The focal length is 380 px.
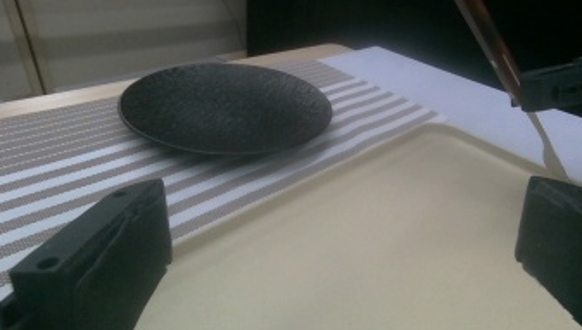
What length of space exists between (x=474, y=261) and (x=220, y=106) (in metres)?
0.281

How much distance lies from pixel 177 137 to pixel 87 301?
0.903 feet

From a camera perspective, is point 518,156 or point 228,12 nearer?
point 518,156

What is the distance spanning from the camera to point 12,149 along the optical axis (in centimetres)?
31.6

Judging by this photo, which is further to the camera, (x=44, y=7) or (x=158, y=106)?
(x=44, y=7)

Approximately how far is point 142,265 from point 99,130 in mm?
316

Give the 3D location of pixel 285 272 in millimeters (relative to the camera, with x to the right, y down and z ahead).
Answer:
(-3, 66, 230)

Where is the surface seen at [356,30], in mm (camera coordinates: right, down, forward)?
(232, -474, 1311)

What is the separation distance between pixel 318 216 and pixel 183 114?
181 mm

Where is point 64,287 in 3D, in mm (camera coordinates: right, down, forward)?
(-34, 18, 57)

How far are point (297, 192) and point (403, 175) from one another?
0.104m

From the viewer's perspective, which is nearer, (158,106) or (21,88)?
(158,106)

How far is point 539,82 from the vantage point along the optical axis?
0.778ft

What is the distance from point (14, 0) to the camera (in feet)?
3.853

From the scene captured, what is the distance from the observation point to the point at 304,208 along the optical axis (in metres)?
0.282

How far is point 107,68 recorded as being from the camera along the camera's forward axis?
1.446 metres

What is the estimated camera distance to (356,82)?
51.8 centimetres

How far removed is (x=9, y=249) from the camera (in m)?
0.229

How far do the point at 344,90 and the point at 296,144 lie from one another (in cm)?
19.1

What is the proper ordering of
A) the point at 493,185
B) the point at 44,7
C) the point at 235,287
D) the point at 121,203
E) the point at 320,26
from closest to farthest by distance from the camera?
the point at 121,203
the point at 235,287
the point at 493,185
the point at 44,7
the point at 320,26

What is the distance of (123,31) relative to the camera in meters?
1.432

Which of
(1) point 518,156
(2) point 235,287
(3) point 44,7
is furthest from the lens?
(3) point 44,7

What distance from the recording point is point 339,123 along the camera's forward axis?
409 millimetres
